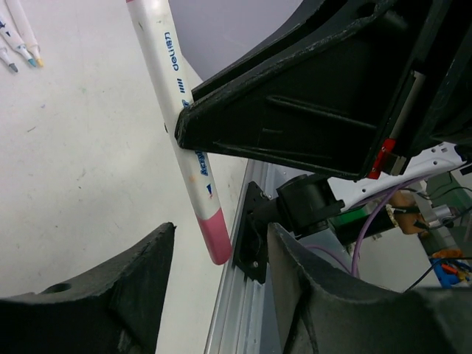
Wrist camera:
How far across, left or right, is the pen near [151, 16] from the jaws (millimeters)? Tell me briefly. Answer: 20 mm left, approximately.
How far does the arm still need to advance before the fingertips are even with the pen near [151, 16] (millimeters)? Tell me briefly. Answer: Approximately 17 mm.
